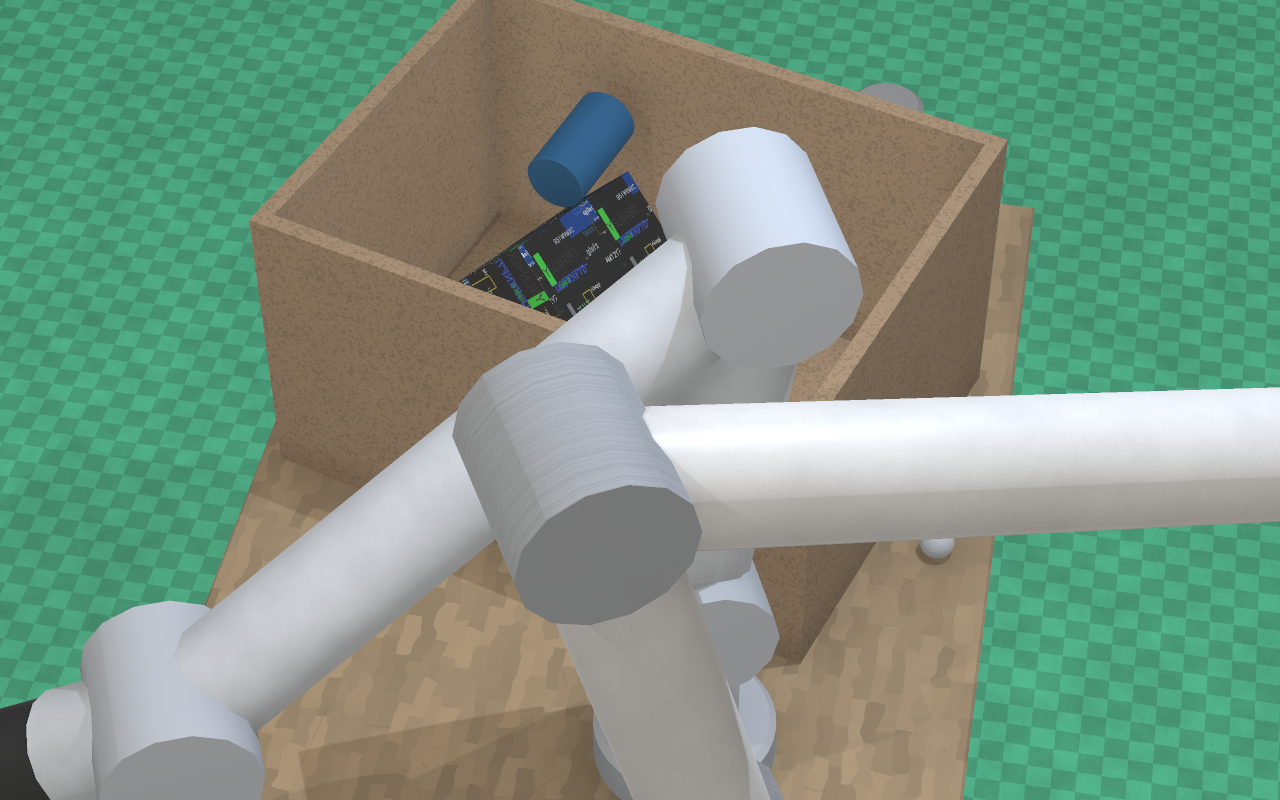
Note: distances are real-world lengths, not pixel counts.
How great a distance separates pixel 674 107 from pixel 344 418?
32.1 cm

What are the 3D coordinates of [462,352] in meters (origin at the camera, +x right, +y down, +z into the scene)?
(-0.113, -0.030, 1.744)

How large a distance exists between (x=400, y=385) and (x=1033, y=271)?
1.461 m

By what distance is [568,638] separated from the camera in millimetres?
1306

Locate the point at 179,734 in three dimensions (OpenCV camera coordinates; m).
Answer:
(-0.236, 0.172, 1.410)

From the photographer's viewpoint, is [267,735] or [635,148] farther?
[635,148]

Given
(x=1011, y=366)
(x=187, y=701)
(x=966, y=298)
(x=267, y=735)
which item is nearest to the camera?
(x=187, y=701)

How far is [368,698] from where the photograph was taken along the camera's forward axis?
176.5 cm

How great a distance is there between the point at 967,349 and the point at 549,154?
1.051 feet

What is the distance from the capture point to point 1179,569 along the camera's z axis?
2.803 metres

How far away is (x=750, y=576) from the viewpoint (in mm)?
1599

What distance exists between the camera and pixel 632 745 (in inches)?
53.58

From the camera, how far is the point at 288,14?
136.28 inches

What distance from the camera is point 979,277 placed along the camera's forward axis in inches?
73.75

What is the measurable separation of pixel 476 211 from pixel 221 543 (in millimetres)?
888

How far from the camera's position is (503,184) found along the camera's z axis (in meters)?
2.065

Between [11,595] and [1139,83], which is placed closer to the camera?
[11,595]
